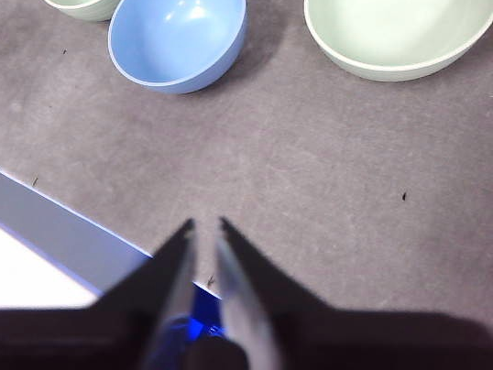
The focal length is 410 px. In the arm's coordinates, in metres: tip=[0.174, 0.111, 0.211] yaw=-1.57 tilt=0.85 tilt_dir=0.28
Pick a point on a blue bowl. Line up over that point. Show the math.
Blue bowl: at (178, 26)
Spot straight below the gripper: (287, 295)
Gap right in the image: about -0.092 m
Gap up in the image: about 0.266 m
Image right, in the arm's axes = (cos(yaw), sin(yaw)) = (cos(-1.57), sin(-1.57)) = (0.001, -1.000)
Image up, in the arm's axes = (-sin(yaw), cos(yaw)) = (1.000, 0.001)
Move = gap right * image right + gap up * image up = -0.092 * (0.001, -1.000) + 0.266 * (1.000, 0.001) = (0.266, 0.092) m
New position = tip + move = (0.174, 0.111) + (0.266, 0.092) = (0.440, 0.203) m
Length of the move = sqrt(0.266^2 + 0.092^2) = 0.281 m
Lined up before the move (within 0.02 m)? 0.281 >= 0.02, so no
